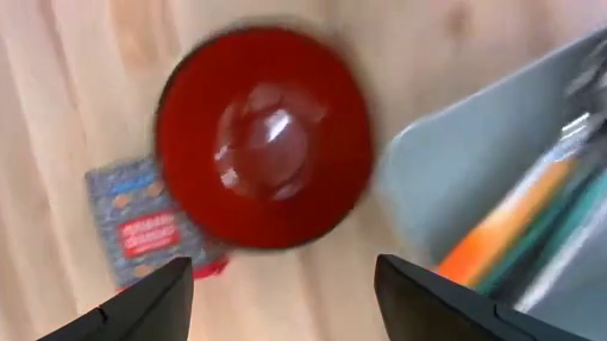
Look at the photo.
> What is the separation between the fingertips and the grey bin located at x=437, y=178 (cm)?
16.7
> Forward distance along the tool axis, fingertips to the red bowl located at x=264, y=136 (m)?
0.132
